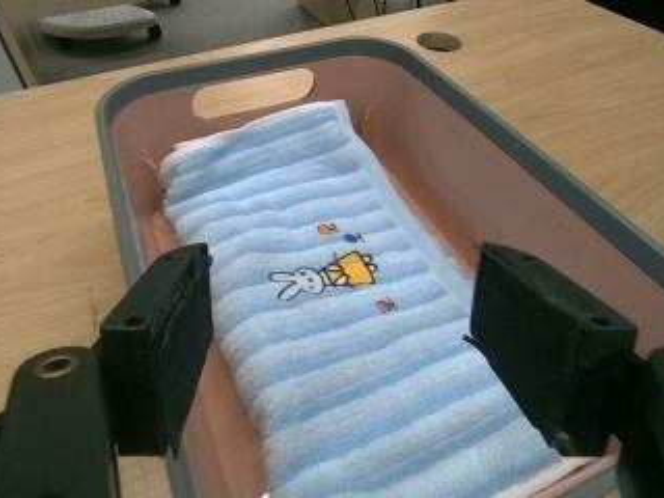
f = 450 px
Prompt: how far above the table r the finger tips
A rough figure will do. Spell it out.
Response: Thirteen centimetres

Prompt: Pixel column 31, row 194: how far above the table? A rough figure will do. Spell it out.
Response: Zero centimetres

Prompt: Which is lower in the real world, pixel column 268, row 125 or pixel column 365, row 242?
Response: Pixel column 365, row 242

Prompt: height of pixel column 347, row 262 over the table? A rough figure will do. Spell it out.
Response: Two centimetres

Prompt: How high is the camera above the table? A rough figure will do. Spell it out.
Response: Twenty-two centimetres

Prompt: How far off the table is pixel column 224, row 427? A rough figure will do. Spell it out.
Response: Zero centimetres

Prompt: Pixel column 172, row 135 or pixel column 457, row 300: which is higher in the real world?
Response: Pixel column 172, row 135

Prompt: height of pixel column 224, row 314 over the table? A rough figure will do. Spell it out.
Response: Three centimetres

